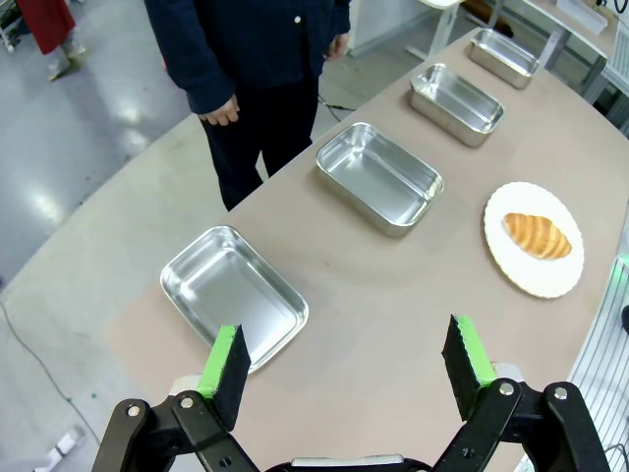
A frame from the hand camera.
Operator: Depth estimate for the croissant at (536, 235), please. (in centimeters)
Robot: approx. 52.3 cm
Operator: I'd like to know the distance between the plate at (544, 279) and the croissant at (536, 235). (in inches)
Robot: approx. 3.0 in
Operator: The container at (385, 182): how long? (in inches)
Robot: approx. 7.5 in
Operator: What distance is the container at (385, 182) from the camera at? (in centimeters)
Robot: approx. 57.7 cm
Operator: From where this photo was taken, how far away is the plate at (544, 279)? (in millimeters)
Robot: approx. 509 mm
